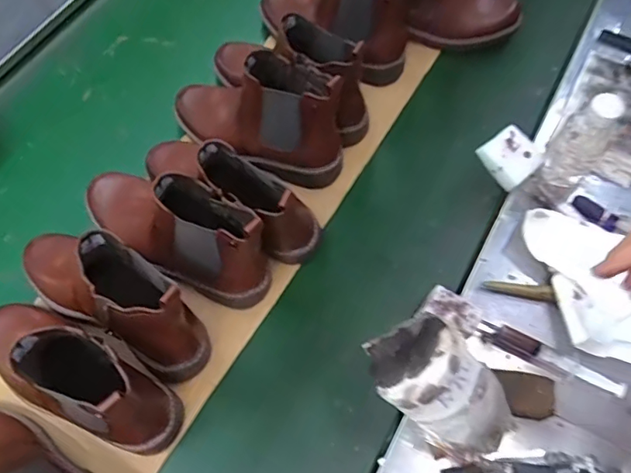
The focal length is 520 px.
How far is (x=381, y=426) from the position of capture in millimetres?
564

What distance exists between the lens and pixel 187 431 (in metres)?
0.57

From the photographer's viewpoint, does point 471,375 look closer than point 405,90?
Yes

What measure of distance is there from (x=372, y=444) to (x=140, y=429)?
236mm

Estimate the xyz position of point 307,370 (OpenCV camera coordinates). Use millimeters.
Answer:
(-9, 152, 597)

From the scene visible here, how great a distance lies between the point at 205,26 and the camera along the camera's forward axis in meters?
0.90

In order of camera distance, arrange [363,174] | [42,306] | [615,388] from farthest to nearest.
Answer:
1. [363,174]
2. [42,306]
3. [615,388]

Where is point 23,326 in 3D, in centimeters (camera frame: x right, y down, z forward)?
(-32.4, 10.0, 58.1)

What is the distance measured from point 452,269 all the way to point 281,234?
21.8 cm

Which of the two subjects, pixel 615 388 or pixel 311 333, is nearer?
pixel 615 388

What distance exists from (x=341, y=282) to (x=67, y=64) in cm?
57.6

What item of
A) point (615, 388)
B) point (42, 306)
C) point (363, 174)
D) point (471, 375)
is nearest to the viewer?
point (471, 375)

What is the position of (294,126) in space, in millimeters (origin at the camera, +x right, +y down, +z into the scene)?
(-24, -131, 622)

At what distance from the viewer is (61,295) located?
1.928ft

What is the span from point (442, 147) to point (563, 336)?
1.021 ft

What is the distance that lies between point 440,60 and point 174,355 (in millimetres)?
575

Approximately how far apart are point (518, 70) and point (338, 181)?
1.108 ft

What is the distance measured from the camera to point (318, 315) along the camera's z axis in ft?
2.08

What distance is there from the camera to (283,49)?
24.66 inches

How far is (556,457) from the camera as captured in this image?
425mm

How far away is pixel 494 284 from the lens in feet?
1.94

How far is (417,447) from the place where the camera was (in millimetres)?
521

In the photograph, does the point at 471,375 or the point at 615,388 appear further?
the point at 615,388
